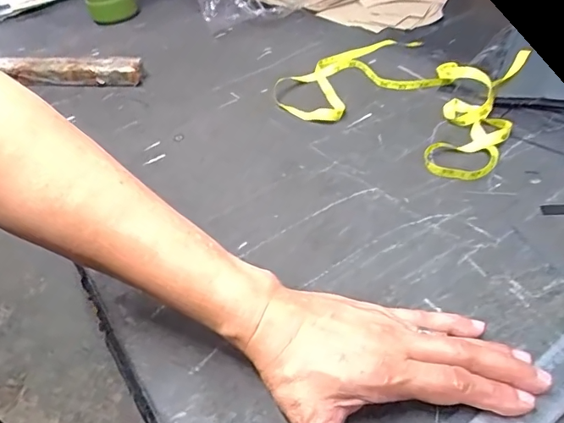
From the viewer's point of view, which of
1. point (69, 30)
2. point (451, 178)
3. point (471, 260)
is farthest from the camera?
point (69, 30)

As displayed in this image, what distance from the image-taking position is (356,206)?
0.447 meters

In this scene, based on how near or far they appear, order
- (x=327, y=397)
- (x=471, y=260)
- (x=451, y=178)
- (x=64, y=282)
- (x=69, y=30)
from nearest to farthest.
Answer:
1. (x=327, y=397)
2. (x=471, y=260)
3. (x=451, y=178)
4. (x=69, y=30)
5. (x=64, y=282)

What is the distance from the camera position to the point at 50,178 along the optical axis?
0.287m

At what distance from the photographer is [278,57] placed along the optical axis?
0.747 meters

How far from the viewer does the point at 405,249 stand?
1.304 ft

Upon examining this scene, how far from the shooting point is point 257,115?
1.967 ft

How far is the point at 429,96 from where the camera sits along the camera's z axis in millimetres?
577

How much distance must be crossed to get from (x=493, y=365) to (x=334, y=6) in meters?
0.740

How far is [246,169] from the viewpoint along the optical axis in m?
0.523

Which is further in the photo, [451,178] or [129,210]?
[451,178]

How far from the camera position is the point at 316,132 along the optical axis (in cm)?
56.0

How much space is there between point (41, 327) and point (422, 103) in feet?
4.652

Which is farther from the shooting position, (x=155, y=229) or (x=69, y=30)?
(x=69, y=30)

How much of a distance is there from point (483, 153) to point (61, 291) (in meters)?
1.538

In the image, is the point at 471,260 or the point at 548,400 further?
the point at 471,260

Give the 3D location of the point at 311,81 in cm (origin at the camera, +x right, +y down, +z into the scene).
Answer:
(3.9, -17.6, 64.4)

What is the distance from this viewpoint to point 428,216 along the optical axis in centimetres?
42.3

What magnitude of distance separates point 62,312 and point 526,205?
1.541m

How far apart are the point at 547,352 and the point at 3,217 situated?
0.356 m

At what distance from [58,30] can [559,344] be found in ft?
3.664

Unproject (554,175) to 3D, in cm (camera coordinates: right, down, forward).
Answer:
(25.4, -3.4, 44.5)

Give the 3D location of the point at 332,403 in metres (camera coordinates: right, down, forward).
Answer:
(0.029, 0.112, 0.279)
